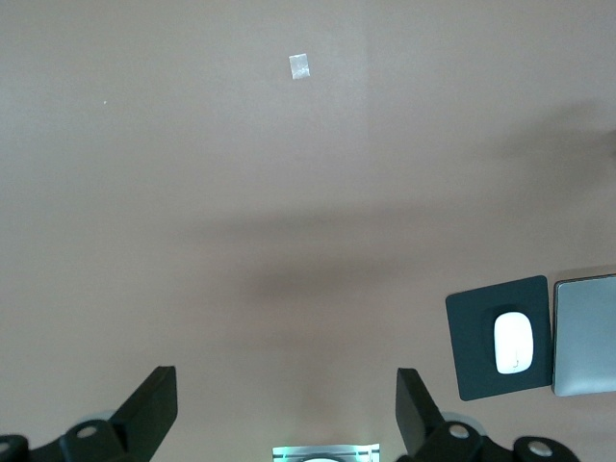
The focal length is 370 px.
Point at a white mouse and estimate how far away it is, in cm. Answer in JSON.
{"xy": [512, 326], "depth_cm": 59.0}
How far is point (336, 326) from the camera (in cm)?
61.2
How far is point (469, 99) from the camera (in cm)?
51.9
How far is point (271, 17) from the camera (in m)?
0.49
